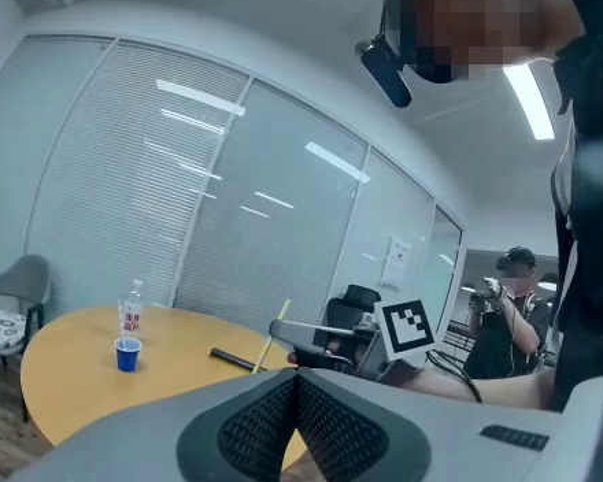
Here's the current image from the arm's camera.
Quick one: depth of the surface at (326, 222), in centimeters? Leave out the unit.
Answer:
157.2
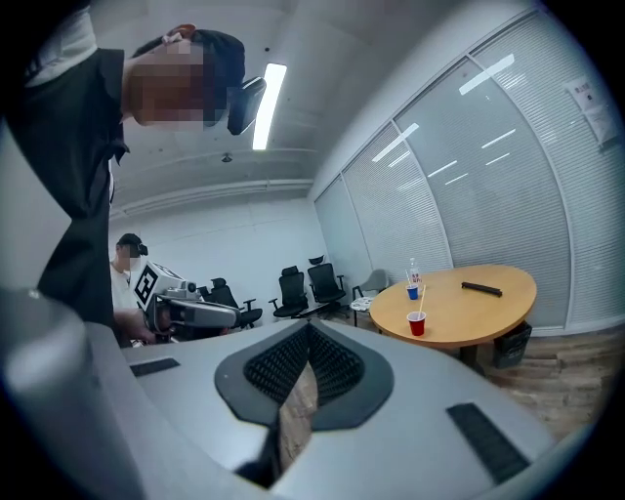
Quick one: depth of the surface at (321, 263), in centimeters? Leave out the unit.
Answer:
325.3
